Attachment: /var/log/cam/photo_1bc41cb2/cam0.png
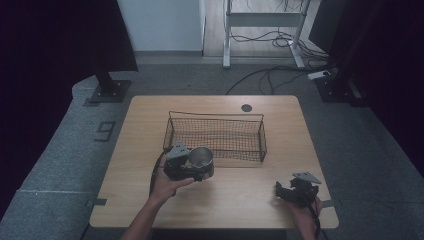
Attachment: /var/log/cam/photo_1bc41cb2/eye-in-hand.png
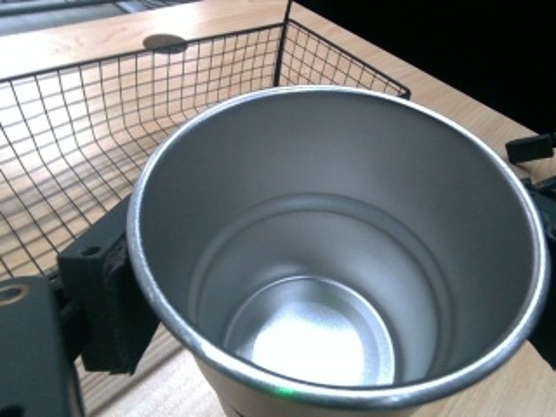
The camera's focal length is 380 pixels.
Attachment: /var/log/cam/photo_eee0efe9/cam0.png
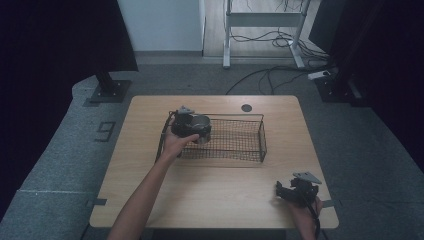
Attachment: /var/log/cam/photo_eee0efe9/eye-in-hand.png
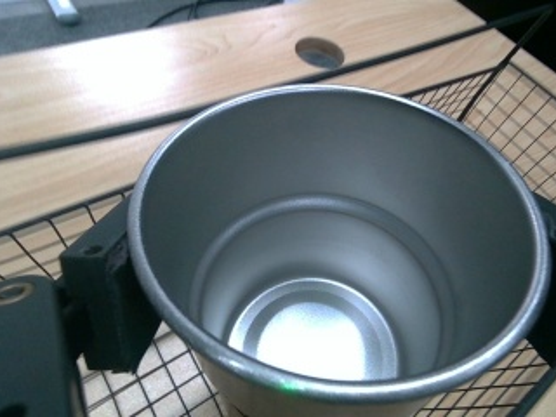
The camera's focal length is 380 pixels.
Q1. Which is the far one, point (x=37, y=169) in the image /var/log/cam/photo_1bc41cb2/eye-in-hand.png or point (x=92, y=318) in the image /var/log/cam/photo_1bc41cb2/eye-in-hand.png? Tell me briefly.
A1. point (x=37, y=169) in the image /var/log/cam/photo_1bc41cb2/eye-in-hand.png

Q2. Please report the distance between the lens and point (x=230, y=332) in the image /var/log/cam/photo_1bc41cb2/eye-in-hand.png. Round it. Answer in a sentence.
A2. It's about 11 centimetres away.

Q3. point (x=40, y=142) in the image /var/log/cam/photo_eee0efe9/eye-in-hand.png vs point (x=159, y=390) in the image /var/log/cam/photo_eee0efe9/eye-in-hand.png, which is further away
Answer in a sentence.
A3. Point (x=159, y=390) in the image /var/log/cam/photo_eee0efe9/eye-in-hand.png is further away.

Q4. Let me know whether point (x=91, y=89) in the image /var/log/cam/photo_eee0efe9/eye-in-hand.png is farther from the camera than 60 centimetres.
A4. No.

